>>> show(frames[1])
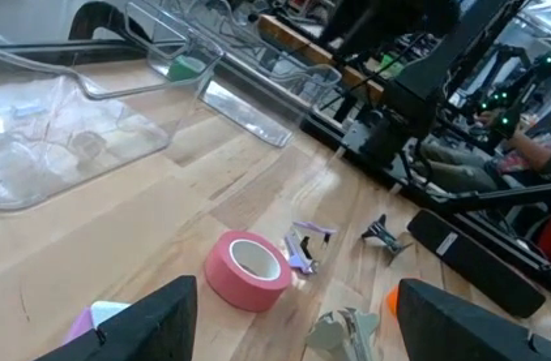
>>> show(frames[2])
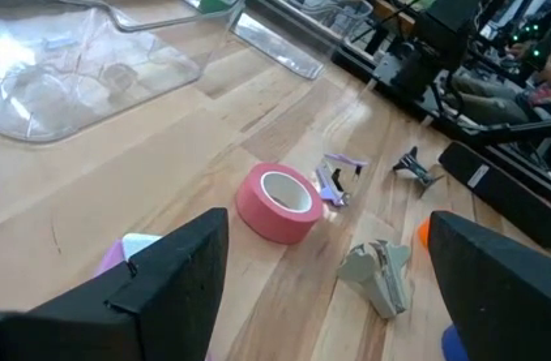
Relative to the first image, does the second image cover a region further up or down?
Down.
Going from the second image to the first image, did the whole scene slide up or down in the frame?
Down.
